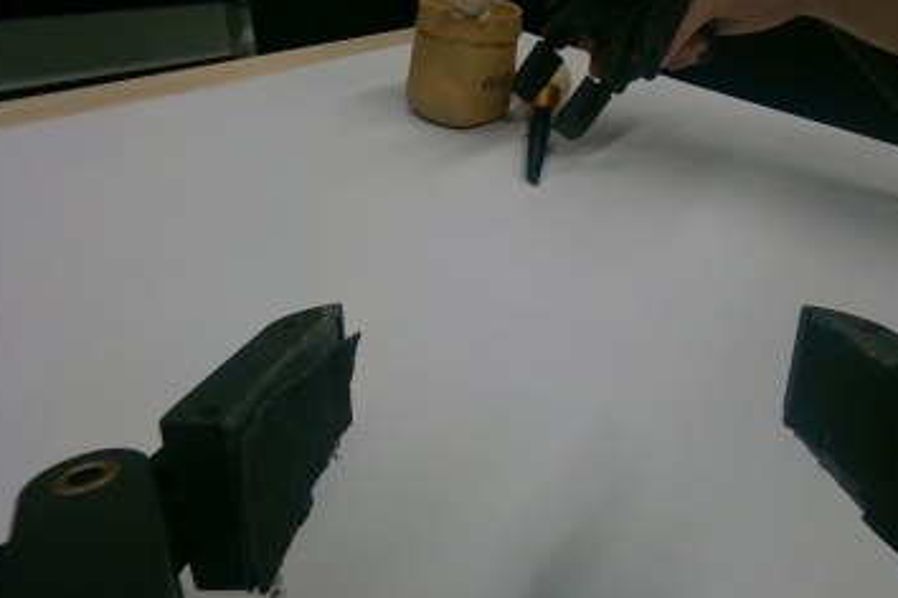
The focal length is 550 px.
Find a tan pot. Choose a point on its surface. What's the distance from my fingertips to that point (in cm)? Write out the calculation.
Where the fingertips would meet: pixel (566, 335), depth ≈ 11.4 cm
Tan pot: pixel (462, 64), depth ≈ 37.6 cm
Forward = object depth − fingertip depth = 37.6 − 11.4 = 26.2 cm
Right of the fingertips ≈ -4.9 cm
Down from the fingertips ≈ -16.9 cm
Straight-line distance = √(forward² + right² + down²) = √(26.2² + (-4.9)² + (-16.9)²) = 31.6 cm
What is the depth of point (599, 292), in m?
0.28
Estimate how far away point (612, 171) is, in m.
0.39
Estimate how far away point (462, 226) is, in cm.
30.6
